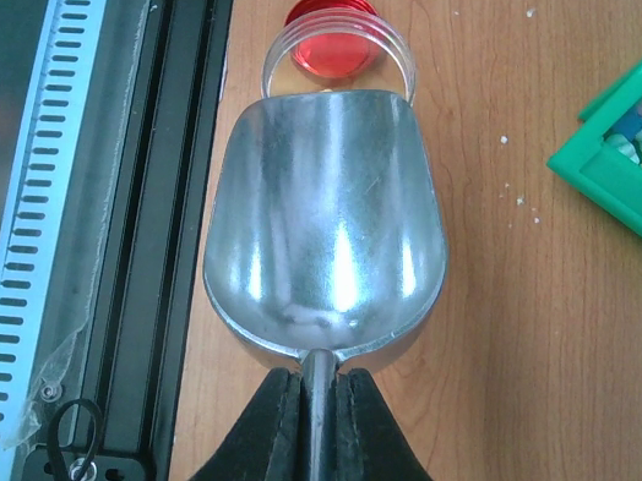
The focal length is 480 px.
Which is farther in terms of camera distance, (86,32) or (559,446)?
(86,32)

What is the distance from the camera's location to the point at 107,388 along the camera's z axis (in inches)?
11.17

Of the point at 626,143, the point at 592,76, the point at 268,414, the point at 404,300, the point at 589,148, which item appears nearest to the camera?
the point at 268,414

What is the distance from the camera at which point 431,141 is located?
30.7cm

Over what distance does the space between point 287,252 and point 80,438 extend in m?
0.236

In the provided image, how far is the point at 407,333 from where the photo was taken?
0.341 ft

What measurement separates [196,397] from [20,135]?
0.209m

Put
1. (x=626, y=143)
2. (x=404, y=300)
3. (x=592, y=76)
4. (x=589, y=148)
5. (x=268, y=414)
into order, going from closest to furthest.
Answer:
(x=268, y=414) < (x=404, y=300) < (x=589, y=148) < (x=626, y=143) < (x=592, y=76)

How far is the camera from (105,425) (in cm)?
28.0

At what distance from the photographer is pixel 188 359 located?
0.937ft

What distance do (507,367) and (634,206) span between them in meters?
0.114

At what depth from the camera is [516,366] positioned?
282 mm

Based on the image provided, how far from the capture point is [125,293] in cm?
29.3

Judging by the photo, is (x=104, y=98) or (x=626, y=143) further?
(x=104, y=98)

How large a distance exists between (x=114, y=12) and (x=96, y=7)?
0.048 ft

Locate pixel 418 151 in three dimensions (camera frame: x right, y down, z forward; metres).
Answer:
(0.026, -0.024, 0.128)

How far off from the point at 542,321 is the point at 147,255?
0.796 feet

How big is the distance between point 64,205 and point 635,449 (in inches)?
14.59

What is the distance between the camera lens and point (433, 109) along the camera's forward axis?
1.019 ft

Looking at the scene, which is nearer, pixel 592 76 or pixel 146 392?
pixel 146 392

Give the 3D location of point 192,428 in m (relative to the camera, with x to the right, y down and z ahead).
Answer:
(-0.074, 0.109, 0.279)

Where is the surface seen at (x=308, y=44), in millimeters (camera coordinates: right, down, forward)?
(-5, -79, 191)

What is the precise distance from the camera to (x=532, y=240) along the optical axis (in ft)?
0.968
